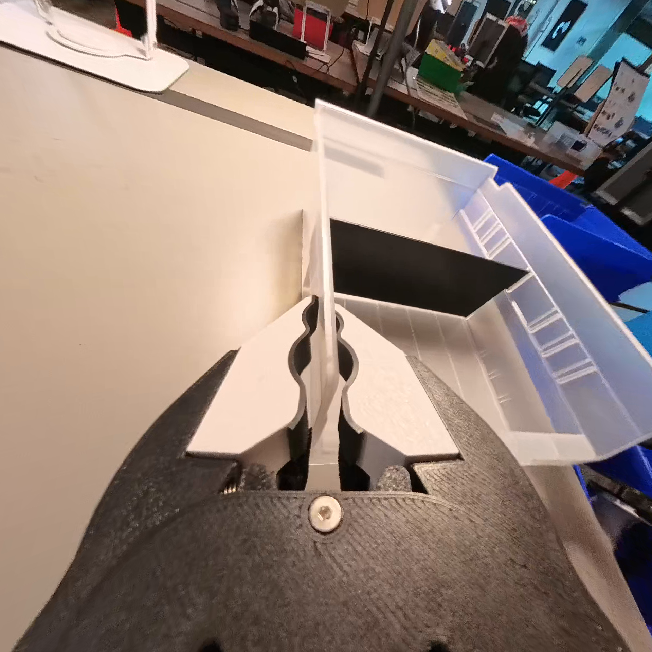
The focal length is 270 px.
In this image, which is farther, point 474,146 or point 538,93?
point 538,93

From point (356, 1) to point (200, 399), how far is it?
2306 millimetres

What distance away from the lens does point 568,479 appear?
22.8 centimetres

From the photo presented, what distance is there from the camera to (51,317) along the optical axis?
0.18m

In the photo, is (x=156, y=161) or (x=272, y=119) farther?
(x=272, y=119)

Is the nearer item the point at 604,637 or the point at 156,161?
the point at 604,637

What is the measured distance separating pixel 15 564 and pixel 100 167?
0.31m

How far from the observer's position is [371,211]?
0.33 m

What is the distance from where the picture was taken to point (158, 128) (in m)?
0.33

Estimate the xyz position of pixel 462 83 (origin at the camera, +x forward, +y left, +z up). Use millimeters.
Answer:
(1700, -847, 1510)

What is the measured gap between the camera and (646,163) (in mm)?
1109

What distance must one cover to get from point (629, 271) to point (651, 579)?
425 mm

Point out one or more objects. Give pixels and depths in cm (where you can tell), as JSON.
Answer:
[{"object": "clear plastic bin", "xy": [405, 169]}, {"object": "black panel", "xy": [405, 268], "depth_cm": 23.5}]

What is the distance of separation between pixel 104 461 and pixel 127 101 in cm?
42.5

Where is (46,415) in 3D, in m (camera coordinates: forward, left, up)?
(0.148, 0.151, -0.048)

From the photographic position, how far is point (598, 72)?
337.6 centimetres

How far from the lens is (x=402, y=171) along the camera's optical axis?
29.9cm

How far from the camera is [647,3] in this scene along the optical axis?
404.5 centimetres
